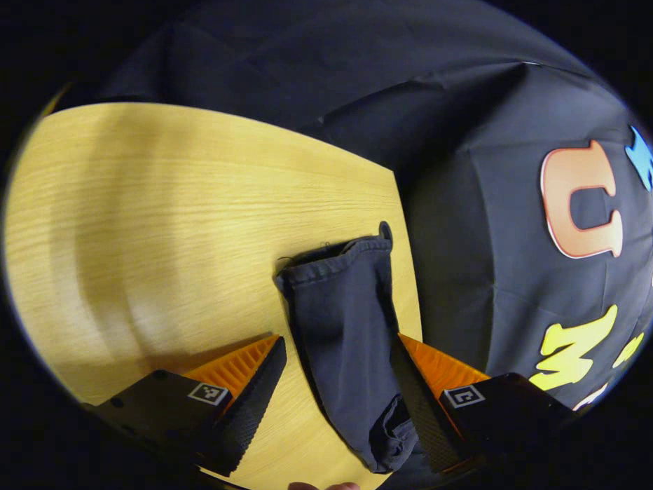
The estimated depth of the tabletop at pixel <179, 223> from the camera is 11.2 centimeters.
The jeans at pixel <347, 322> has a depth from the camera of 21.2 centimeters.
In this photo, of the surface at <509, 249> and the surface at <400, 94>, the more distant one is the surface at <400, 94>.
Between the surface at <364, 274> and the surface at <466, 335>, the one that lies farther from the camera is the surface at <466, 335>.
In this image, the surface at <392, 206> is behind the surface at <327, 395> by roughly 25.4 centimeters.
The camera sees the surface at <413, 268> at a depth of 47.7 centimeters.
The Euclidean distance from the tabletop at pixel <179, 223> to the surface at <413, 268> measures 46.7 centimeters.
